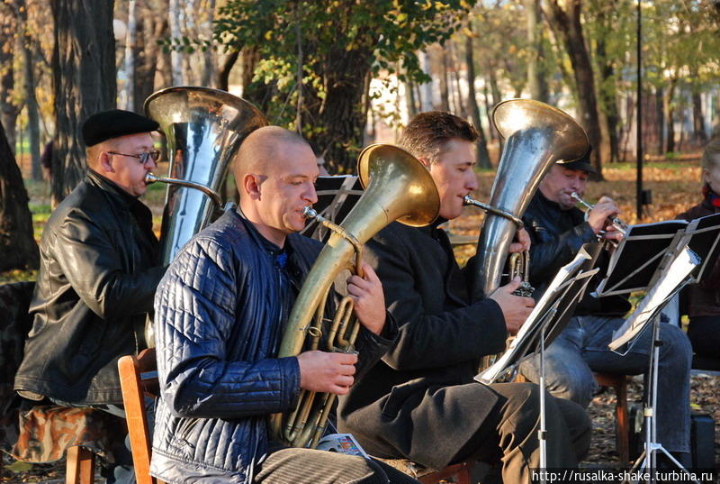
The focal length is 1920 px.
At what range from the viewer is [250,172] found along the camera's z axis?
5531 mm

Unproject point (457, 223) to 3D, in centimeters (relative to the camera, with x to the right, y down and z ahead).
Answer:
(150, -28, 2958)

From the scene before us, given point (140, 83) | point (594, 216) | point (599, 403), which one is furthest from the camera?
point (140, 83)

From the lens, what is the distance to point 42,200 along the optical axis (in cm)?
4272

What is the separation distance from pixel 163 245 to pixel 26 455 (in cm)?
116

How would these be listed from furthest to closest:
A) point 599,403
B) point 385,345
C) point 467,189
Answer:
point 599,403, point 467,189, point 385,345

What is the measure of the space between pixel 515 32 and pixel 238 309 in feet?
212

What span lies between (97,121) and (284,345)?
2.79 metres

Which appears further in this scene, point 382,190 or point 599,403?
point 599,403

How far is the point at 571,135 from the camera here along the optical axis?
8.74 m

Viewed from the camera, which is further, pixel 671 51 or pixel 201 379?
pixel 671 51

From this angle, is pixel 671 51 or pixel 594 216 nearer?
pixel 594 216

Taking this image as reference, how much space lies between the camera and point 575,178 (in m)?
9.61

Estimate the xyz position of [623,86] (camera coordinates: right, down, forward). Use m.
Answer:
(7.84, -4.64, 57.25)

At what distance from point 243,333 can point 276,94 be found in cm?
1267

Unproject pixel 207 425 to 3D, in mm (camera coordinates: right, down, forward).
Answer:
(-407, 489, 5125)

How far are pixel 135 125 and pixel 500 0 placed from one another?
30.5 m

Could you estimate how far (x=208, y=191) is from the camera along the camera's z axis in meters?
8.32

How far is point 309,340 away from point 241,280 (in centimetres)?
28

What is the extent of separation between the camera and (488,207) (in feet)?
26.1

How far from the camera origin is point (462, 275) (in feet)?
25.7

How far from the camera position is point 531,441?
6.32 m

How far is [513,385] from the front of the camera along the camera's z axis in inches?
258
